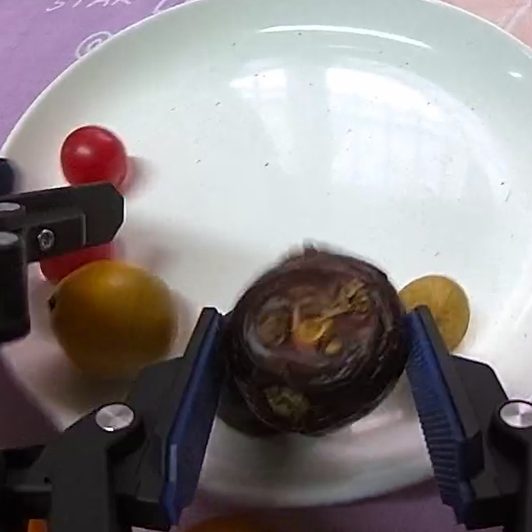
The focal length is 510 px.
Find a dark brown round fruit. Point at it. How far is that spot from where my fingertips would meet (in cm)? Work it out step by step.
Where the fingertips would meet: at (324, 332), depth ~ 12.9 cm
Dark brown round fruit: at (314, 337), depth ~ 10.3 cm
Forward = object depth - fingertip depth = 10.3 - 12.9 = -2.6 cm
Right of the fingertips ~ -0.2 cm
Down from the fingertips ~ -0.7 cm
Distance = sqrt(forward**2 + right**2 + down**2) = sqrt((-2.6)**2 + (-0.2)**2 + (-0.7)**2) = 2.7 cm
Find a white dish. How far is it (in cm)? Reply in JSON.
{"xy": [392, 129], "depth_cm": 22.9}
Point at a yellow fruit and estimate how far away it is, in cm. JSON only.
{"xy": [113, 314], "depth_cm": 13.2}
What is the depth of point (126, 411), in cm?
7.7
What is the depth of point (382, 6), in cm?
26.0
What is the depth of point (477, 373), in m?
0.091
